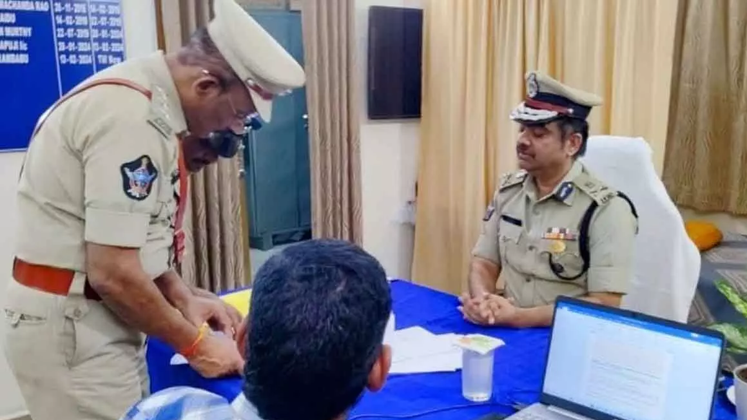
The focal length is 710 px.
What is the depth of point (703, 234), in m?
3.211
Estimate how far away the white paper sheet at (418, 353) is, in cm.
172.8
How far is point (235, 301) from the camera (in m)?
2.078
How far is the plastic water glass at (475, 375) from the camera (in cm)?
149.8
